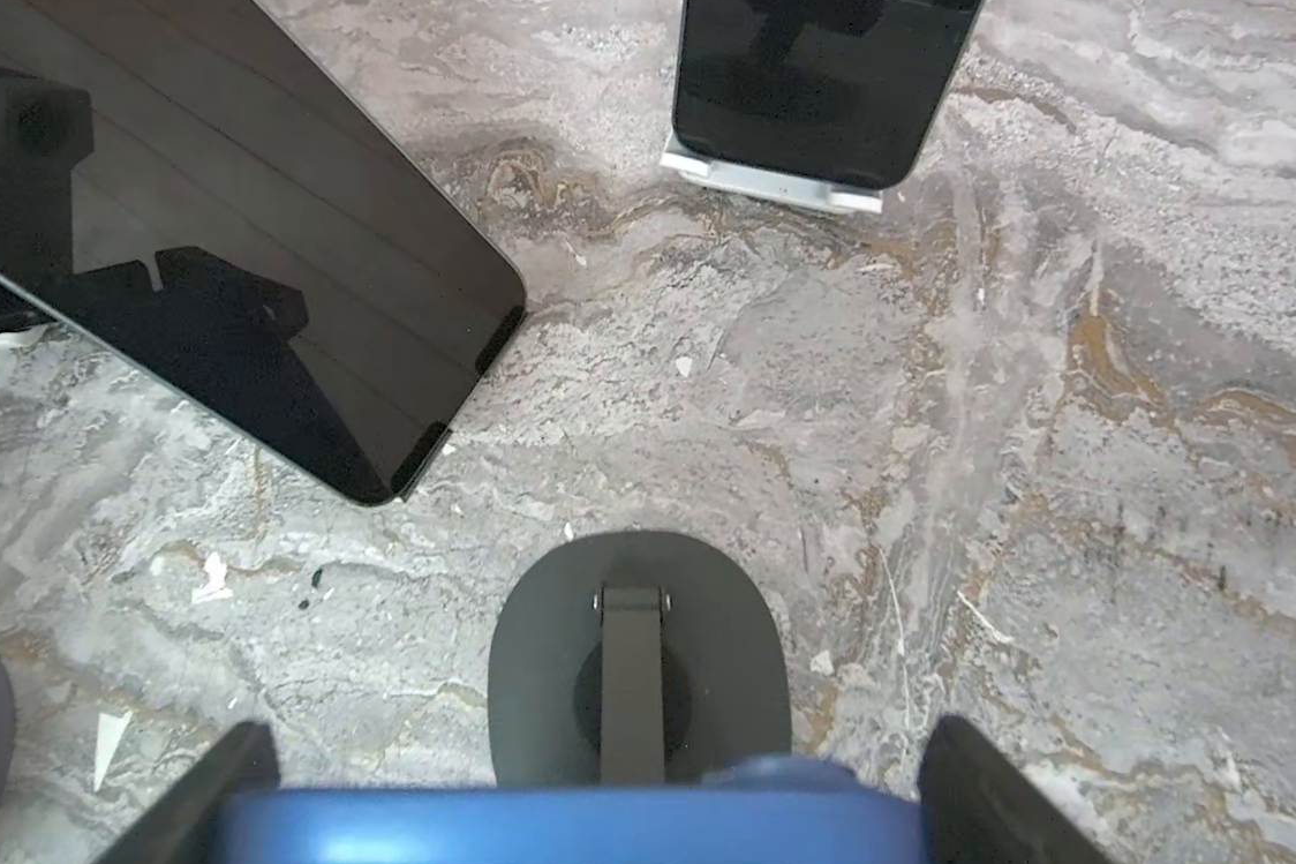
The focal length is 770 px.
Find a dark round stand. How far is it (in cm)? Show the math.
Pixel: (639, 639)
Opposite edges: (489, 666), (781, 649)
Span in pixels = sqrt((781 - 489)**2 + (666 - 649)**2) = 292 px
True span ~ 8.2 cm
Depth = focal length * true span / span in pixels = 770 * 8.2 / 292 = 21.6 cm
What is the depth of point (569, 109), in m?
0.268
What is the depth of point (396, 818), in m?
0.072
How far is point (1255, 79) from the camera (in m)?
0.246
